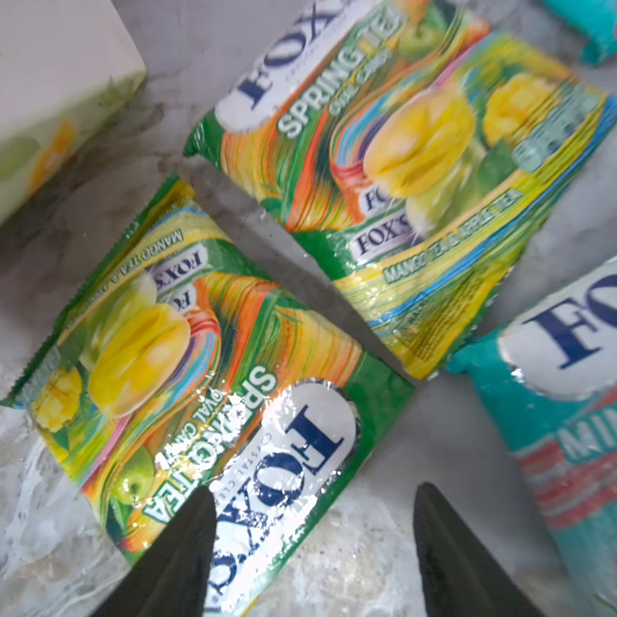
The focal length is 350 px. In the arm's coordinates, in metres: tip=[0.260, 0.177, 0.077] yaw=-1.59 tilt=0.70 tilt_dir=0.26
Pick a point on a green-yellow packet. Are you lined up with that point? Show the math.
Green-yellow packet: pixel (203, 374)
Where the gripper would land if it went straight down: (334, 470)
Gap right in the image ≈ -0.051 m
Gap up in the image ≈ 0.034 m
Image right, in the arm's axes = (cos(yaw), sin(yaw)) = (cos(-1.59), sin(-1.59)) = (-0.019, -1.000)
Image up, in the arm's axes = (-sin(yaw), cos(yaw)) = (1.000, -0.019)
Move = gap right × image right + gap up × image up = -0.051 × (-0.019, -1.000) + 0.034 × (1.000, -0.019) = (0.035, 0.050) m
Goal = tip + move = (0.260, 0.177) + (0.035, 0.050) = (0.295, 0.227) m
Distance to move = √(0.035² + 0.050²) = 0.061 m
Lined up (within 0.02 m)? 0.061 ≥ 0.02, so no
